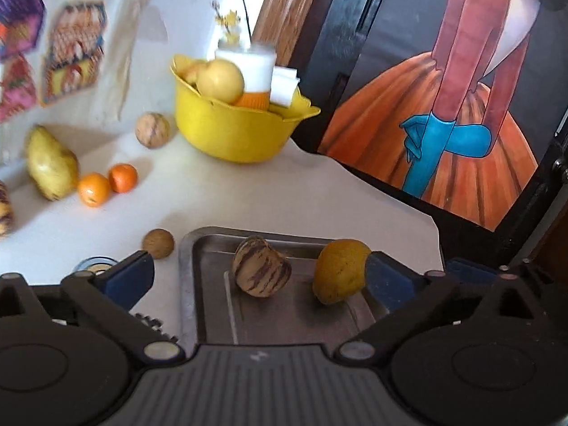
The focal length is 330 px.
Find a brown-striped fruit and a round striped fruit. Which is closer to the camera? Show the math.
Brown-striped fruit: pixel (261, 272), depth: about 25.6 cm
Round striped fruit: pixel (152, 130), depth: about 41.0 cm
Compare the depths: 25.6 < 41.0
Answer: brown-striped fruit
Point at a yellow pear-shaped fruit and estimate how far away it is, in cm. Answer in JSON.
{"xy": [52, 168], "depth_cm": 26.2}
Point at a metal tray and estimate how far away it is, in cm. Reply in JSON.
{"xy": [210, 316], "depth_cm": 24.5}
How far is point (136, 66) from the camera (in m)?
0.391
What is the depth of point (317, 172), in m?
0.520
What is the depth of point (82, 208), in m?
0.290
